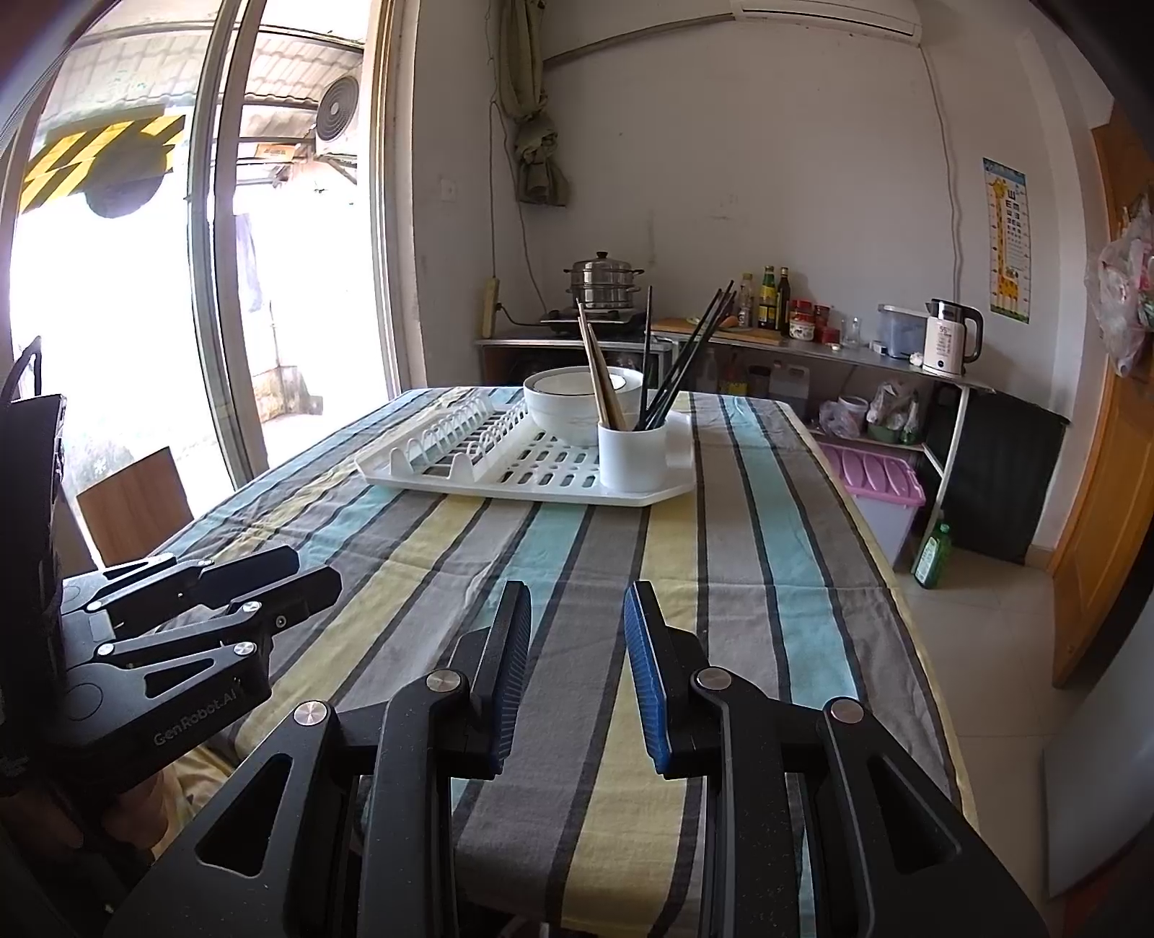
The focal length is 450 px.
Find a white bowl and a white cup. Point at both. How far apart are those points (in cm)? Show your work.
White bowl: pixel (559, 408), depth ≈ 49.6 cm
White cup: pixel (635, 467), depth ≈ 41.0 cm
Gap across the image ≈ 10.0 cm
Depth gap = 49.6 − 41.0 = 8.6 cm
Total distance = √(gap across the image² + depth gap²) = √(10.0² + 8.6²) = 13.2 cm
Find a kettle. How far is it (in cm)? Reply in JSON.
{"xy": [943, 356], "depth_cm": 95.5}
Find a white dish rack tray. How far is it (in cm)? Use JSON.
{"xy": [482, 434], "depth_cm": 59.1}
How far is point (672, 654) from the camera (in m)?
0.088
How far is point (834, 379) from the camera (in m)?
1.514
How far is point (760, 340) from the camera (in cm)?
121.2
